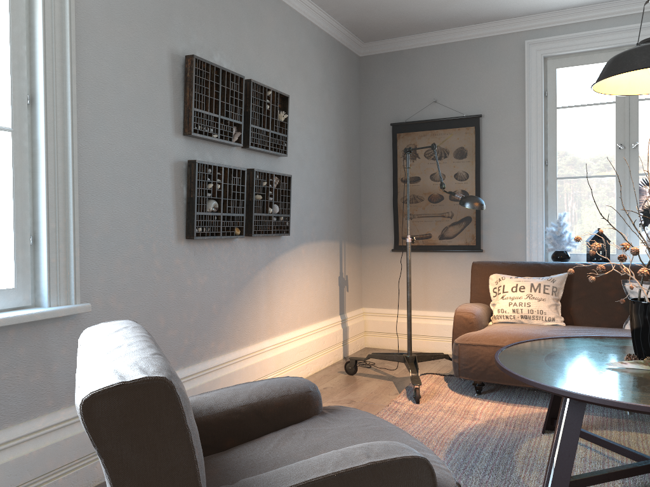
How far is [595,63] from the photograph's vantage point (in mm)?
4334

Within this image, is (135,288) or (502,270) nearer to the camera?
(135,288)

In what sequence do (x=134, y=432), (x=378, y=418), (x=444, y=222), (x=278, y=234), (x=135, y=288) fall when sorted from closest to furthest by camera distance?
(x=134, y=432) → (x=378, y=418) → (x=135, y=288) → (x=278, y=234) → (x=444, y=222)

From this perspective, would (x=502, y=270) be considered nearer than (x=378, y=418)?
No

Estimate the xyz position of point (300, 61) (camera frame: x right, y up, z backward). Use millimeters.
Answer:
(-178, 1306, -4110)

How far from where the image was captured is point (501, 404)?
11.0ft

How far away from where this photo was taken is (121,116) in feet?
8.40

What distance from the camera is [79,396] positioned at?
3.45 feet

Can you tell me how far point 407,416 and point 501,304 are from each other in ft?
3.77

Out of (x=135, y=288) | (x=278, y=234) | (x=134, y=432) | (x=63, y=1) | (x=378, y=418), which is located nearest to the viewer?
(x=134, y=432)

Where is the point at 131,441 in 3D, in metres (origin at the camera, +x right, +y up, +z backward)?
(-0.36, -0.37, -1.04)

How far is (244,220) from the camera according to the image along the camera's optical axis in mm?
3341

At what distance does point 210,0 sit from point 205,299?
1.67 m

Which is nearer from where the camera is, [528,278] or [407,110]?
[528,278]

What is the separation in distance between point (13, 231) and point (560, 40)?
4.05m

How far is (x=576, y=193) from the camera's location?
14.5 ft

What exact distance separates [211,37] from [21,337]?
6.23 ft

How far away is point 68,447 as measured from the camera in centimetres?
225

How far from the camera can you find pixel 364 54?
511 centimetres

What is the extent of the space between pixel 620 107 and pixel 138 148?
356 centimetres

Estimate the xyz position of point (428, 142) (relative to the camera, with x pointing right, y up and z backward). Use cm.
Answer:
(88, 84, -483)

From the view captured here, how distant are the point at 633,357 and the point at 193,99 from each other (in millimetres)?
2376

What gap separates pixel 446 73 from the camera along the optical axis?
4793mm
